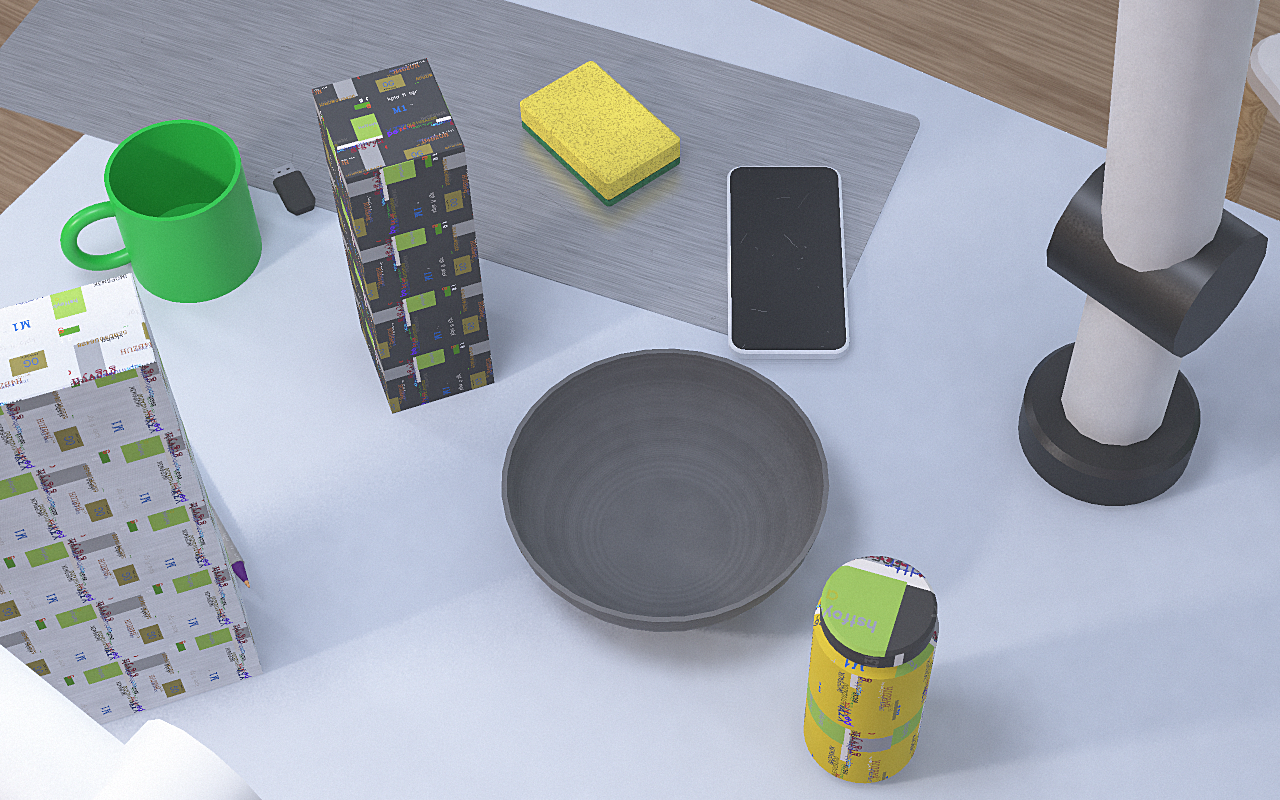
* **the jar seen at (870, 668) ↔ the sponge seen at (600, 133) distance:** 0.5 m
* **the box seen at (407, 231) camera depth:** 1.1 m
